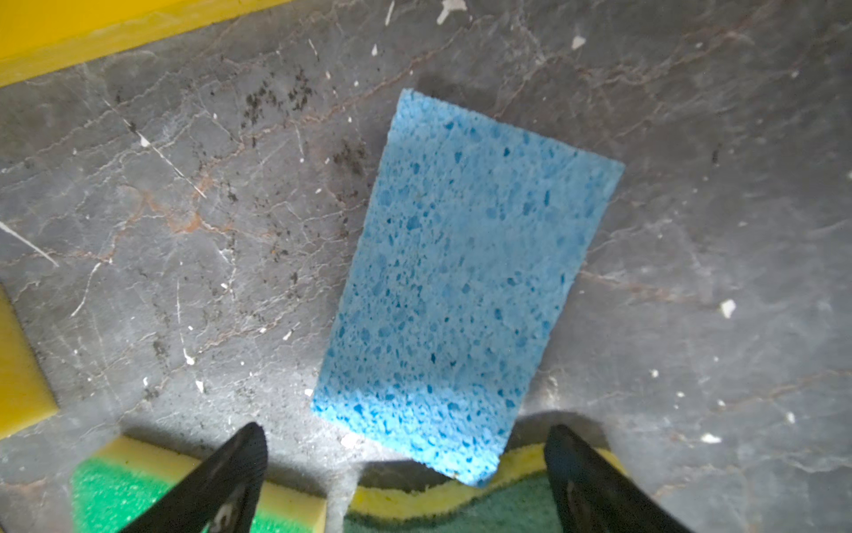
Width-wise, the blue sponge at x=489, y=200 comes in at 74 mm.
Tip to tip, the blue sponge at x=489, y=200 measures about 119 mm.
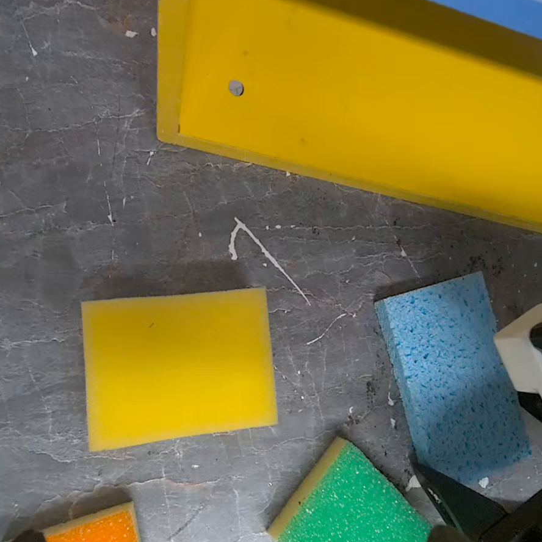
Tip to tip, the yellow sponge at x=176, y=353 measures about 96 mm.
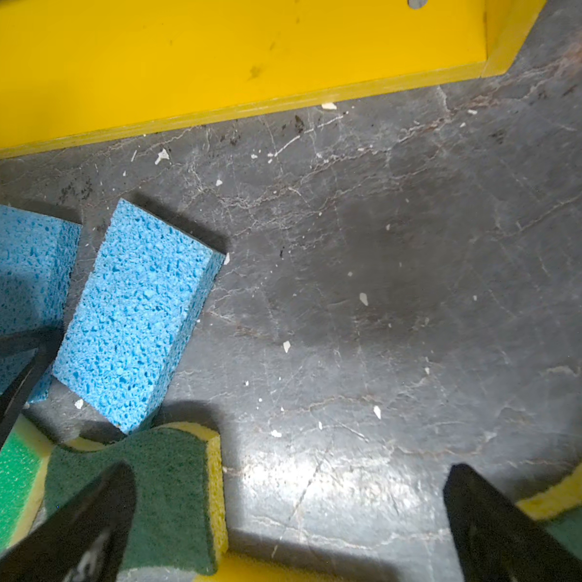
Tip to tip, the light blue sponge at x=148, y=285 measures about 119 mm.
